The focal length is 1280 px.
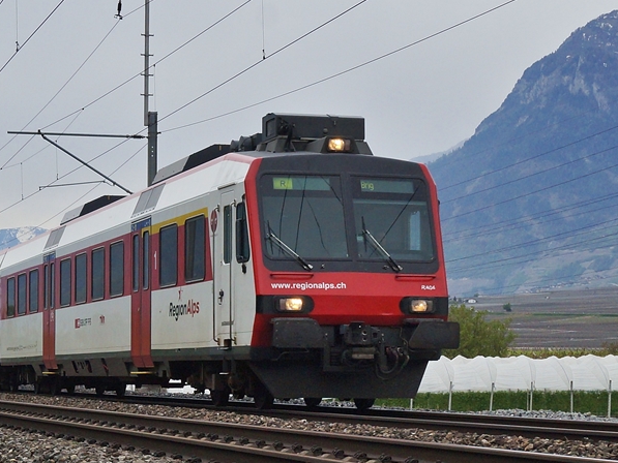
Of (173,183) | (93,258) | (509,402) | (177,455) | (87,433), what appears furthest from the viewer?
(509,402)

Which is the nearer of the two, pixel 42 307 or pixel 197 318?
pixel 197 318

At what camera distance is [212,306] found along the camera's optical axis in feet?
59.4

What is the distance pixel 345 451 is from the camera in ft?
41.6

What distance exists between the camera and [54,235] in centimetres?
2836

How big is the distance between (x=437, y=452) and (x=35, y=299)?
18.7 metres

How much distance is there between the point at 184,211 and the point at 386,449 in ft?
26.2

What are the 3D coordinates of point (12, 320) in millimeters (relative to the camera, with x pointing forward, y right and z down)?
(31048, -7187, 2173)

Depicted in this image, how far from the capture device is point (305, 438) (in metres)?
13.3

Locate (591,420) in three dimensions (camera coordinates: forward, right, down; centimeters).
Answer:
(1979, 438, 293)

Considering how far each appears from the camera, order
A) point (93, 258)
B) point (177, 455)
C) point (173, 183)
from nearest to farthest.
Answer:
point (177, 455) < point (173, 183) < point (93, 258)

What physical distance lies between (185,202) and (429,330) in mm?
4396

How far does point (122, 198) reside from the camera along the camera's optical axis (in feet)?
78.4

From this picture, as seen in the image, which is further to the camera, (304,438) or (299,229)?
(299,229)

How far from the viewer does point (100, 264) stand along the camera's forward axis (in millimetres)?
23813

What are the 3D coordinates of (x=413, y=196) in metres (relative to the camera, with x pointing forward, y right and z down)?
(18.09, 1.48, -0.49)

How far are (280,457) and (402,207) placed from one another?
711 centimetres

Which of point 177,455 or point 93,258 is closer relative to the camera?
point 177,455

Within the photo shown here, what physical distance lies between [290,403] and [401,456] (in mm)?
13142

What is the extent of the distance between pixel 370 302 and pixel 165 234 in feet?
14.4

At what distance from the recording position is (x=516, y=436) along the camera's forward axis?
14.1 m

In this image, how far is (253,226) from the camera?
1697 cm

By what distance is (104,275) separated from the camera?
77.3 ft
